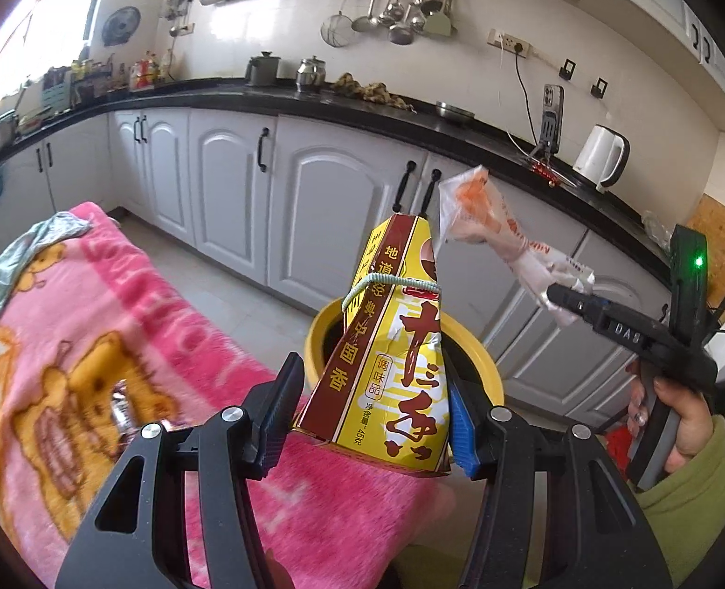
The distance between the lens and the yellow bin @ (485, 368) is 393mm.
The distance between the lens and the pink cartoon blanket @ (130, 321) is 240mm.
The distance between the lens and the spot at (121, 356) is 214mm.
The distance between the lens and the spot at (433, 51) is 776mm.
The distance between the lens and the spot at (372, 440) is 79mm.
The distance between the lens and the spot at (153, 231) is 1221mm.
